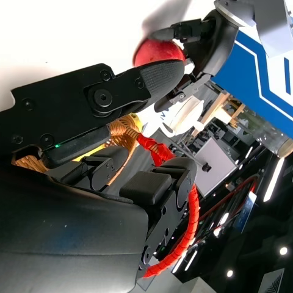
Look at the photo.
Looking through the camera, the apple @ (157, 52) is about 36 cm away.
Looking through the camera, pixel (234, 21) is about 33 cm away.
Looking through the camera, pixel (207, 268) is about 449 cm away.
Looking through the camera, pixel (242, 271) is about 357 cm away.
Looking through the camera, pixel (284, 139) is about 144 cm away.
